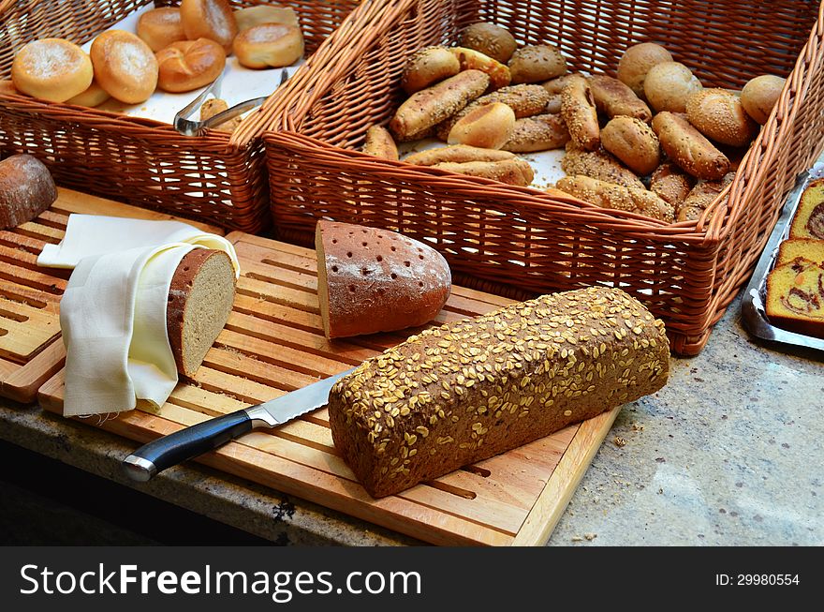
Q: Work out how long the oat-topped loaf @ (494, 383) is. Roughly is fine. Tell me briefly.
A: I make the oat-topped loaf @ (494, 383) about 29 centimetres.
Q: Looking at the picture, what's the actual width of the golden brown bun @ (51, 69)? Roughly is fine. Tell me briefly.
A: Probably around 9 centimetres.
Q: Measure the width of the oat-topped loaf @ (494, 383) from the image. Roughly is fine. Tell me briefly.
A: I'd say 11 centimetres.
Q: Please compare the metal serving tongs @ (220, 116) and the white cloth napkin @ (120, 308) and say which is nearer to the camera. Tell me briefly.
A: It looks like the white cloth napkin is nearer.
